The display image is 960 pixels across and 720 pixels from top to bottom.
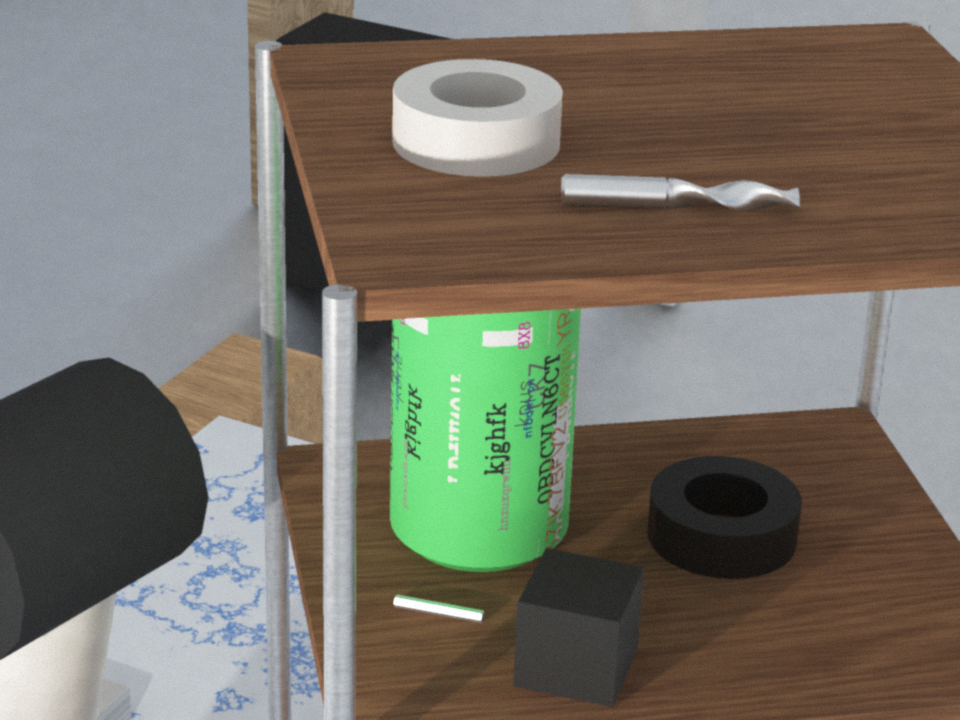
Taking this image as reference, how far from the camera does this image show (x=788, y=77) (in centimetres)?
79.6

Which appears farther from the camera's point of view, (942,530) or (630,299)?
(942,530)

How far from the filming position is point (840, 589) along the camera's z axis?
2.664ft

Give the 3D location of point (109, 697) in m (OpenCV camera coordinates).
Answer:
(-0.216, 0.197, 1.277)

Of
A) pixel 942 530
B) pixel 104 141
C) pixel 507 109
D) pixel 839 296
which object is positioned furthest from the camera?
pixel 104 141

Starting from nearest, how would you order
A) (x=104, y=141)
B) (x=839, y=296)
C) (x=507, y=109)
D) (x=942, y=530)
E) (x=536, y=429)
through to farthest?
(x=507, y=109) → (x=536, y=429) → (x=942, y=530) → (x=839, y=296) → (x=104, y=141)

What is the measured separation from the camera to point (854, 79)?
2.612ft

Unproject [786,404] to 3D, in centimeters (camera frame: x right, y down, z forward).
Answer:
(42.2, 6.1, 301.7)

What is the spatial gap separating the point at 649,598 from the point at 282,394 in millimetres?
175

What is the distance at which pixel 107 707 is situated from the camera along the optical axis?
1269mm

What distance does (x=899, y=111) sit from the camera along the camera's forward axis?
770 millimetres

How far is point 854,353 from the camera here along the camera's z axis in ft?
10.35

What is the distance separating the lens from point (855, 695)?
2.478 feet

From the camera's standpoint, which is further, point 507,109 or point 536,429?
point 536,429

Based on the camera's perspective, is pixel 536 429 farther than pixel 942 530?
No

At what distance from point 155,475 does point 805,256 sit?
254 mm

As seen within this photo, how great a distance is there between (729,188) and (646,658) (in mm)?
180

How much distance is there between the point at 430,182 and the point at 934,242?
0.525 ft

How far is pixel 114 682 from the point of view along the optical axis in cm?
128.9

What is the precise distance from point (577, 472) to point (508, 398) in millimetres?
114

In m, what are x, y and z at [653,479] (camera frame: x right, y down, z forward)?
(0.067, 0.046, 0.840)

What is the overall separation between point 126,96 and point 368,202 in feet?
10.92

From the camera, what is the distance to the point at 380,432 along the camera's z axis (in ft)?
9.57
